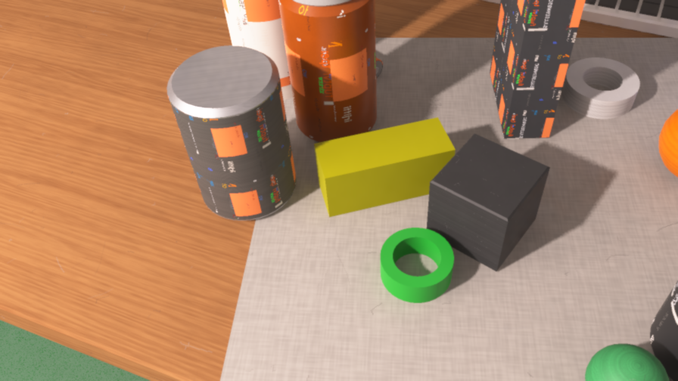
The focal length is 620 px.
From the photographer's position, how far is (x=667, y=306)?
355mm

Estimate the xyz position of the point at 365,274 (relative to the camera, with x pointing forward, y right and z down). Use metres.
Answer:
(0.428, 0.018, 0.058)

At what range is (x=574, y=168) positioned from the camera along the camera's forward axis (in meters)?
0.481

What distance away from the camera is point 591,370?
343mm

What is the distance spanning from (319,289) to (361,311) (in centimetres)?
3.3

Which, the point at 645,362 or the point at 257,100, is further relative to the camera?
the point at 257,100

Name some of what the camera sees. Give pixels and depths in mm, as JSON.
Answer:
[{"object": "can", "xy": [234, 130], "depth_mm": 394}, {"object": "block", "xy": [486, 199], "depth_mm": 392}]

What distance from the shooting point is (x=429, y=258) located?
1.421 feet

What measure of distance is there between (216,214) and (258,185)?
51 millimetres

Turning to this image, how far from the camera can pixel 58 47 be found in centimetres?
63.7

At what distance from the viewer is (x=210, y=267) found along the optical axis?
44.2 centimetres

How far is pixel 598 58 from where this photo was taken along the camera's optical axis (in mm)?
539

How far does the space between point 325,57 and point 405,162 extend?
0.094m

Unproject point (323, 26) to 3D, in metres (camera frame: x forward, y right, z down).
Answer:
(0.423, -0.011, -0.112)

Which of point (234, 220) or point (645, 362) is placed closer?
point (645, 362)

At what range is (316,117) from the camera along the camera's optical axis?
489mm

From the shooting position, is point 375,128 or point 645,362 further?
point 375,128
